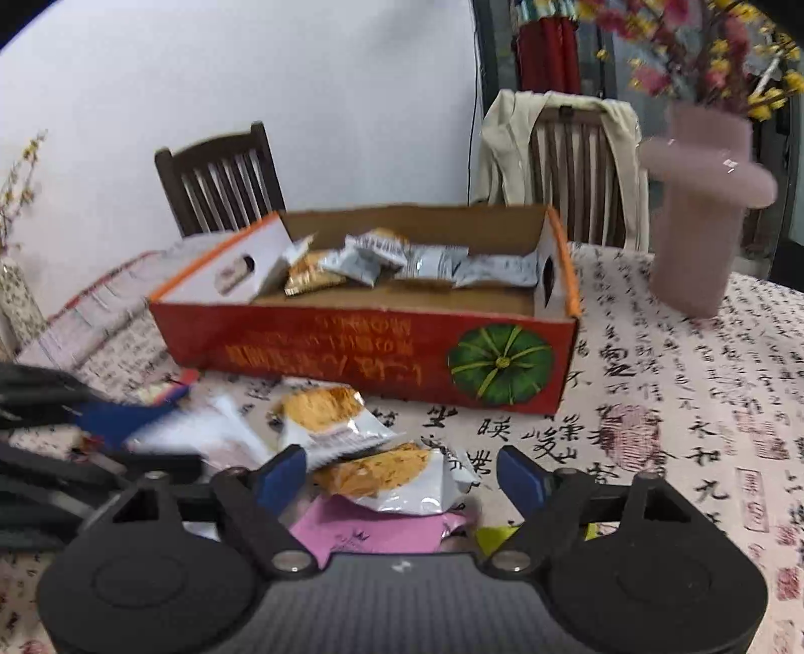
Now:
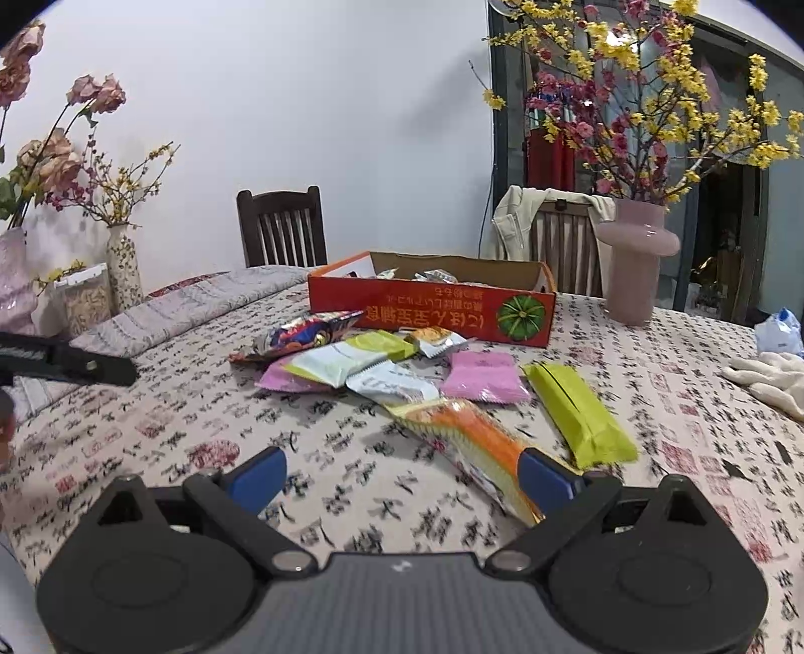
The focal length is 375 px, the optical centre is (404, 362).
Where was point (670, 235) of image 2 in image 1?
[761, 171]
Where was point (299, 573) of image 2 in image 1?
on the gripper
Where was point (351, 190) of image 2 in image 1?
[310, 119]
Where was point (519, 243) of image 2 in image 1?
[517, 160]
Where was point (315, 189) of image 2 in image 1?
[259, 126]
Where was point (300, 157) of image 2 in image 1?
[235, 93]
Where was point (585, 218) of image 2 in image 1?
[598, 127]
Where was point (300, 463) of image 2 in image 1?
out of view
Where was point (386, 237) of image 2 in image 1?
[362, 164]
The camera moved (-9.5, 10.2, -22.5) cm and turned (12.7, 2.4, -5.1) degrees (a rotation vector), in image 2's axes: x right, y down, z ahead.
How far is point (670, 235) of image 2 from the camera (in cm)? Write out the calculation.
In image 1: (761, 171)
Lens distortion: too large to triangulate
Estimated depth ≈ 43.8 cm
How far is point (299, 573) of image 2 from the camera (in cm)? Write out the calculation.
In image 1: it moves with the camera, so can't triangulate
Estimated depth ≈ 5.4 cm
